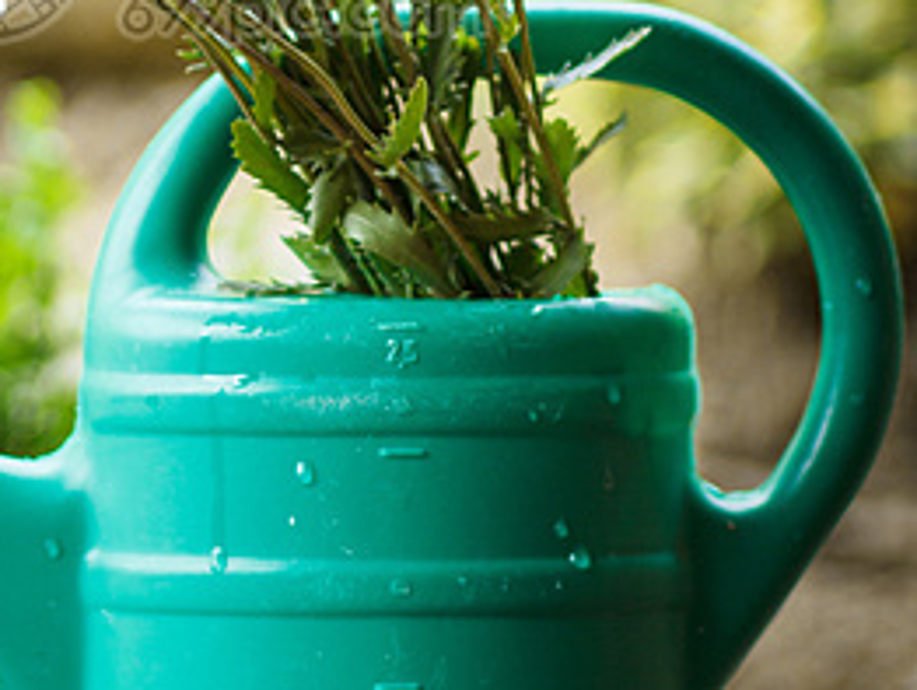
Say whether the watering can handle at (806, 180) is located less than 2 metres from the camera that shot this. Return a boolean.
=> true
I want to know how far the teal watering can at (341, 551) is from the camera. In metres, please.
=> 0.944
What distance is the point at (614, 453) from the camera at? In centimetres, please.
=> 96.0
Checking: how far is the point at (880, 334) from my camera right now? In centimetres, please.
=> 100.8
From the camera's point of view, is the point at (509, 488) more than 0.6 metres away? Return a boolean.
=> true
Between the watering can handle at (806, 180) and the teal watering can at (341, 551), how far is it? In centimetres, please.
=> 17.5
